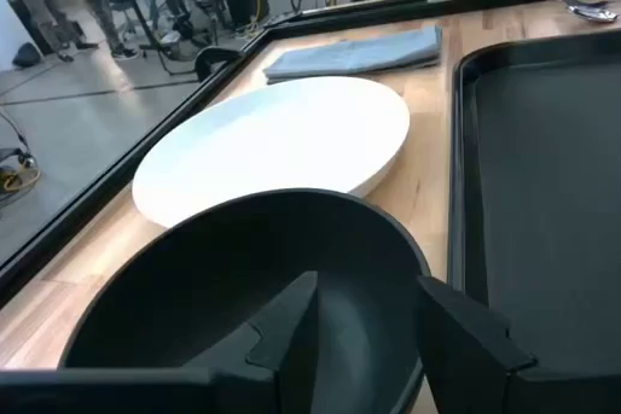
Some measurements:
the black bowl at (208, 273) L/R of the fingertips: left
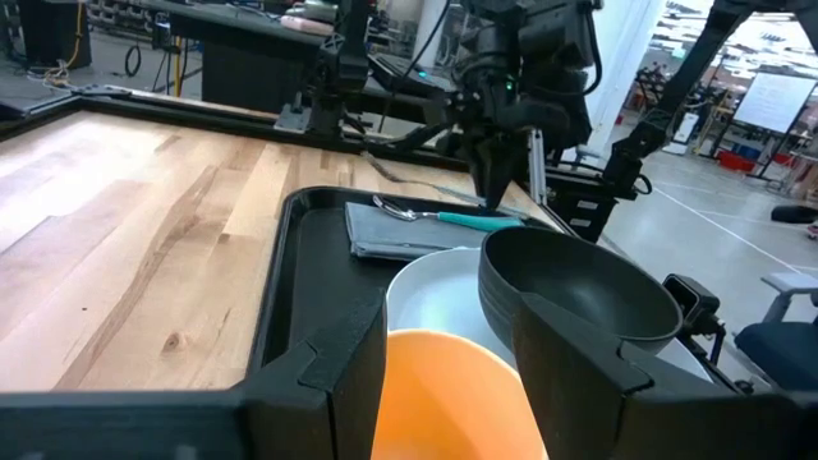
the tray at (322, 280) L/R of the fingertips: left
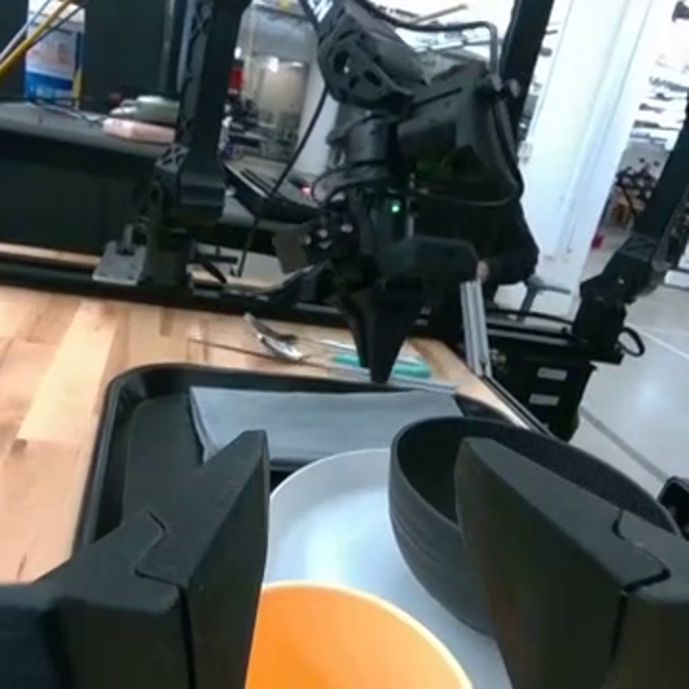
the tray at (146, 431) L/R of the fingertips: left
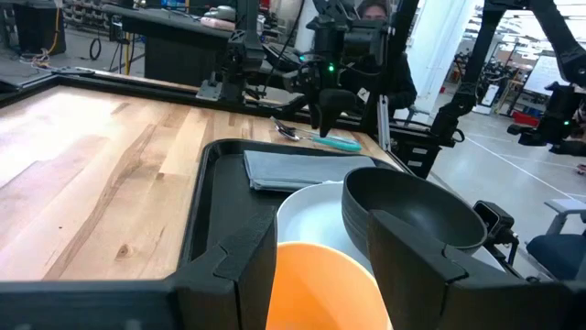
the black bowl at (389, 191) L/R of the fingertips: right
